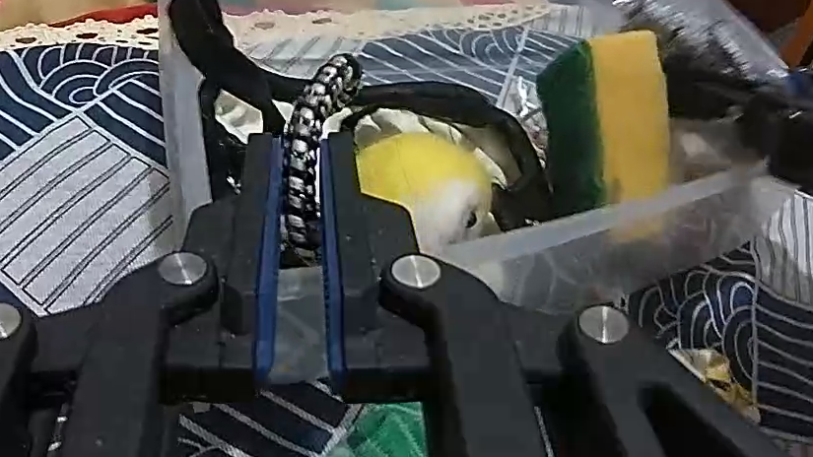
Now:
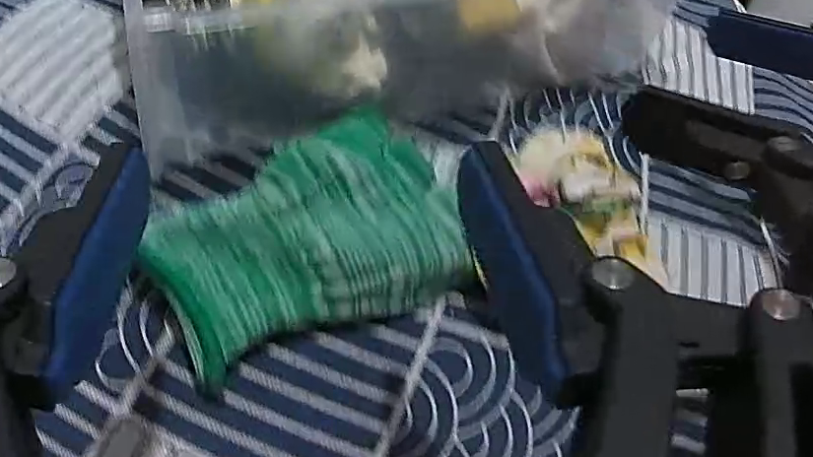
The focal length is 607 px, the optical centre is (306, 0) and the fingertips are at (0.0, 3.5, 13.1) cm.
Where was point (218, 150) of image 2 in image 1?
[287, 380]
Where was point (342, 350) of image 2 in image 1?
out of view
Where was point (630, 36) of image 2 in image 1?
[751, 220]
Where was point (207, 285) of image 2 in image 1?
out of view
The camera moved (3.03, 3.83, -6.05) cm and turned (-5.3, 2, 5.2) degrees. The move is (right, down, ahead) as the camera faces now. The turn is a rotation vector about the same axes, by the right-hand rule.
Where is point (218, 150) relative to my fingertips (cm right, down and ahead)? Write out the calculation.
Match in image 1: (287, 380)
Lens distortion: too large to triangulate
Depth by eye ~ 21.7 cm
Right of the camera ~ -3.3 cm
Down from the camera ~ 5.5 cm
Offset = (right, down, depth) - fingertips = (-3.3, 5.5, 21.7) - (0.0, 3.5, 13.1) = (-3.3, 2.0, 8.6) cm
Between the fingers? no
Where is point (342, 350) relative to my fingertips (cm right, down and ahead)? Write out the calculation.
Match in image 1: out of view, so can't triangulate
Depth by eye ~ 16.7 cm
Right of the camera ~ 1.1 cm
Down from the camera ~ 11.0 cm
Offset = (right, down, depth) - fingertips = (1.1, 11.0, 16.7) - (0.0, 3.5, 13.1) = (1.1, 7.5, 3.6) cm
Between the fingers? no
